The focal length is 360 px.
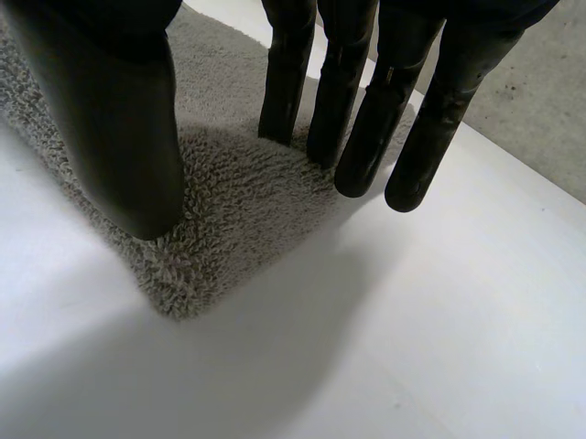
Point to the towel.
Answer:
[229,192]

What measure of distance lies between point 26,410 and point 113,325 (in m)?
0.028

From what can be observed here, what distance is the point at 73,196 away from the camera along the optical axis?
13.5 cm

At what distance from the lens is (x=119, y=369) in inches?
4.08

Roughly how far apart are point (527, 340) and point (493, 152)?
38.7 centimetres

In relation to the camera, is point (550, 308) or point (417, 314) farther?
point (550, 308)

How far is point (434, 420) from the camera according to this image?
0.136 meters

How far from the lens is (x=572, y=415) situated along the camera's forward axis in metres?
0.169

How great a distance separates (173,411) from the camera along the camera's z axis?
102 mm

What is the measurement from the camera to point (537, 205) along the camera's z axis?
39.4 centimetres

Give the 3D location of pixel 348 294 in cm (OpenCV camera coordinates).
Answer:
(2.6, 3.4, 16.0)

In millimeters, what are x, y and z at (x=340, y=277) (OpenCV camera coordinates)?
(23, 28, 163)

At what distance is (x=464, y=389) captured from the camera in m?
0.153

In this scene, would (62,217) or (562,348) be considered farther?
(562,348)

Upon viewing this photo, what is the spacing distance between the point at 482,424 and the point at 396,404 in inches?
1.66

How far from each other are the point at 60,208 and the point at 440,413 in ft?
0.535

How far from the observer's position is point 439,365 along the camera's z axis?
0.155m

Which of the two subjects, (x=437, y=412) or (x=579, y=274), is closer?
(x=437, y=412)
